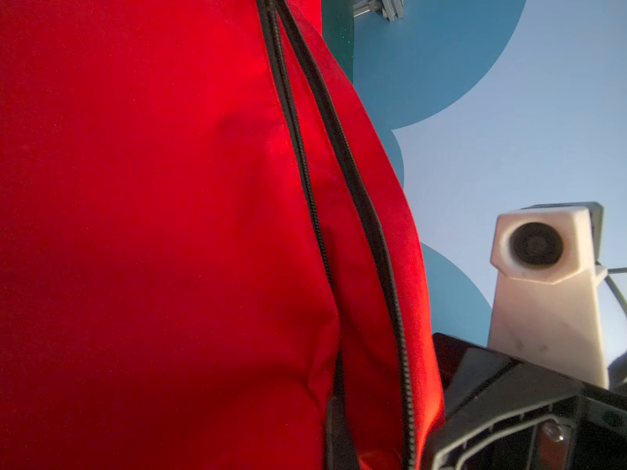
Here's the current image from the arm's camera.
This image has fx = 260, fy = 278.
[request] please estimate depth for the point at x=214, y=68
Answer in mm. Tell me briefly.
[reply] Its depth is about 122 mm.
[request] What's the length of the vector from the point at x=559, y=398 to the point at x=477, y=68? Answer in mm. Tell me briefly.
[reply] The distance is about 596 mm.
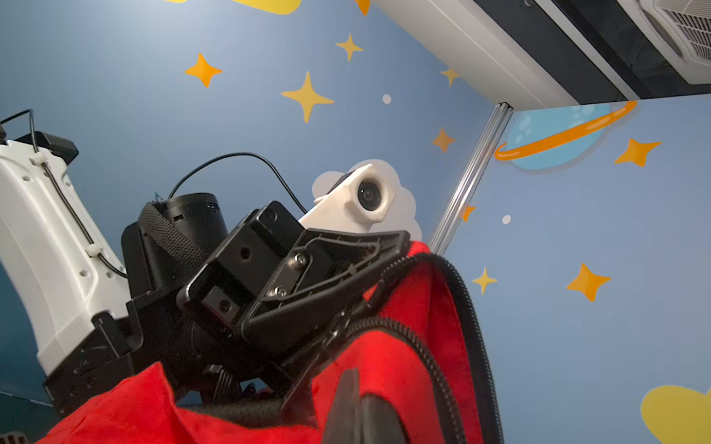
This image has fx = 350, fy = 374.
[request] please estimate depth for the point at x=411, y=73
Answer in mm. Tell me briefly.
[reply] Its depth is about 792 mm.
[request] What's the length of the vector from the point at x=411, y=73 to the point at x=96, y=40? Answer in mm. Tell me briefly.
[reply] The distance is about 630 mm.
